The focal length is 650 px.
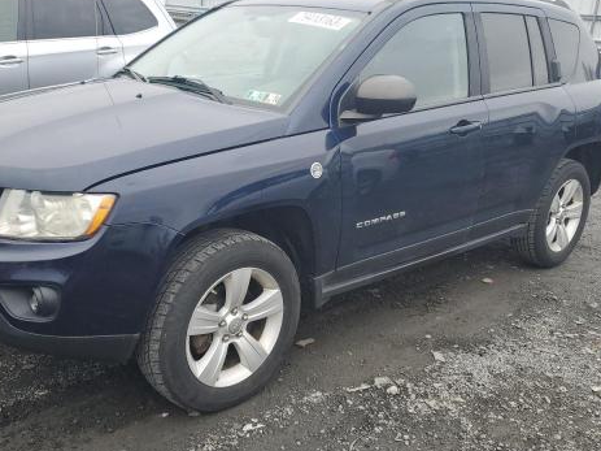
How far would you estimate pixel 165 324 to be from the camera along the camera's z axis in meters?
2.61

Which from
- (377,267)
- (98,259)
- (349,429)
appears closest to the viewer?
(98,259)

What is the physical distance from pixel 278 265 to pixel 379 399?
32.8 inches

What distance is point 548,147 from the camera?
4.32 metres

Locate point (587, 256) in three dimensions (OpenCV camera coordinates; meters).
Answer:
(2.23, 0.24, 5.25)

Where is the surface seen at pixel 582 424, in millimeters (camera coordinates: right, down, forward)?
(1295, 914, 3120)

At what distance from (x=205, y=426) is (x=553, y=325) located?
2.30 metres

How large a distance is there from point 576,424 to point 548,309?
4.13 feet

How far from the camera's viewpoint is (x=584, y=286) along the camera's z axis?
468 cm

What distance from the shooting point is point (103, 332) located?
2.52 m

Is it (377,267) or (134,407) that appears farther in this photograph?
(377,267)

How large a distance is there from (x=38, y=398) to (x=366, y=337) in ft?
5.80

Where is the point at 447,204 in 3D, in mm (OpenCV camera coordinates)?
(817, -117, 3704)

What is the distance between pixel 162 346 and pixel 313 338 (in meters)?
1.22

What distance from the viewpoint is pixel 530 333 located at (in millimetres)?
3952

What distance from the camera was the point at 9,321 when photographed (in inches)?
96.0

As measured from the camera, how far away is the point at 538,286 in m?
4.62

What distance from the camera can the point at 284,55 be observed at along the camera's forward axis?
3356mm

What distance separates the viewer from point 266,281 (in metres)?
2.96

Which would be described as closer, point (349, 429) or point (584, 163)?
point (349, 429)

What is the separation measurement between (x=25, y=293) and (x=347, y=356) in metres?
1.74

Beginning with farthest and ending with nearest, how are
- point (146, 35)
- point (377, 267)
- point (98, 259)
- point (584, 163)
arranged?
1. point (146, 35)
2. point (584, 163)
3. point (377, 267)
4. point (98, 259)

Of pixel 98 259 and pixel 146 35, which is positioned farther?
pixel 146 35
